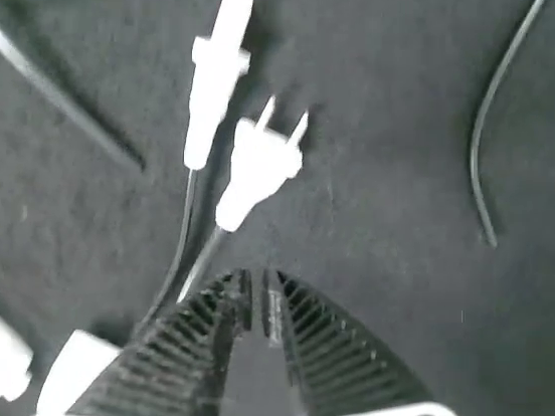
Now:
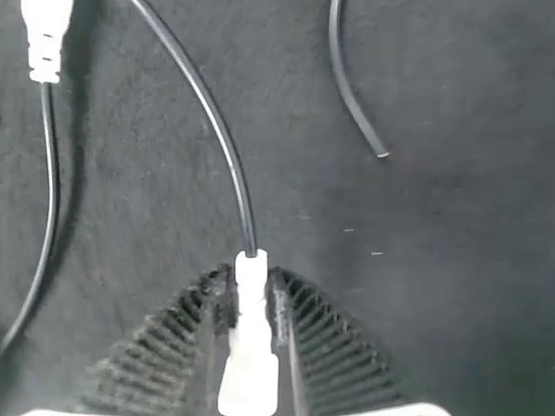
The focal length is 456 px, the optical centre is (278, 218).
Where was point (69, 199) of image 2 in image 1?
[200, 236]
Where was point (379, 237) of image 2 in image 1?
[468, 301]
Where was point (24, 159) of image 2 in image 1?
[164, 200]
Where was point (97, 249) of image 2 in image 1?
[217, 277]
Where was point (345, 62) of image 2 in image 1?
[480, 151]
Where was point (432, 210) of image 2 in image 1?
[525, 286]
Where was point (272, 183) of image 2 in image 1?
[382, 246]
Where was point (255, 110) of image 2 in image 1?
[381, 184]
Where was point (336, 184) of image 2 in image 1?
[440, 254]
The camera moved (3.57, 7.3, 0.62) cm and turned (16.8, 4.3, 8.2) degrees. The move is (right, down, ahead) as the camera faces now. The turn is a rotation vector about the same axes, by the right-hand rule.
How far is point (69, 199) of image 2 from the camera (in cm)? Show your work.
Same point in image 1: (200, 236)
Lens distortion: small
With the camera's turn undone = (200, 236) rotated by (-16.8, -4.3, -8.2) degrees = (172, 391)
Disparity in y = 391 − 199 = 192 px
Pixels from centre = 391 − 218 = 173 px
Depth = (focal length × move down − pixels from centre × move ahead) / disparity = (456 × 7.3 − 173 × 0.62) / 192 = (3328.8 − 107.26) / 192 = 3221.54 / 192 = 16.8 cm
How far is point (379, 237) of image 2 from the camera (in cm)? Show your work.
Same point in image 1: (468, 301)
Lens distortion: small
With the camera's turn undone = (468, 301) rotated by (-16.8, -4.3, -8.2) degrees = (465, 417)
Disparity in y = 417 − 237 = 180 px
Pixels from centre = 417 − 218 = 199 px
Depth = (focal length × move down − pixels from centre × move ahead) / disparity = (456 × 7.3 − 199 × 0.62) / 180 = (3328.8 − 123.38) / 180 = 3205.42 / 180 = 17.8 cm
